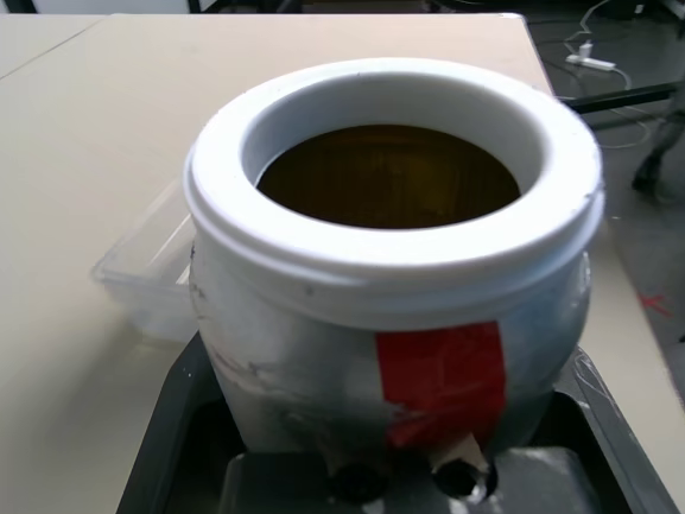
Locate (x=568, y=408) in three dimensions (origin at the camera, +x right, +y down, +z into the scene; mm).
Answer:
(37, 25, 77)

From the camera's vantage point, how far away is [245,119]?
0.228ft

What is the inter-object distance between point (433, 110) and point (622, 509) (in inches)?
2.59

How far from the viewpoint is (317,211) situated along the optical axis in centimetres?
8.9

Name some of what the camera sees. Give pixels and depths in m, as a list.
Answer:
- bottle [308, 389]: 0.061 m

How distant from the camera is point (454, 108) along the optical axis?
0.256 ft

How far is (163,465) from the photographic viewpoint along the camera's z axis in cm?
6.8

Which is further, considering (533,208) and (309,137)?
(309,137)

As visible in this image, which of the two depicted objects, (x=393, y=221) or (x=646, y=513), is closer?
(x=646, y=513)

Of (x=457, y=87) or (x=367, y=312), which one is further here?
(x=457, y=87)

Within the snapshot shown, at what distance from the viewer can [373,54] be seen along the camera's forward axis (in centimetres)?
56.5

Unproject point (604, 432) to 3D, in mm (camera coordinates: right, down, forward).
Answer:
(40, 27, 71)

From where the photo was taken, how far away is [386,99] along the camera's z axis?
0.260 feet

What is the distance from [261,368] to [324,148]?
0.041 meters

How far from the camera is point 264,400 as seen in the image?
0.065 meters

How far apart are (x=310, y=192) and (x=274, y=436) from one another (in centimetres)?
4.2

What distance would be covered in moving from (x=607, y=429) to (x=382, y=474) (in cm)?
3.7

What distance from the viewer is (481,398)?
0.203 ft
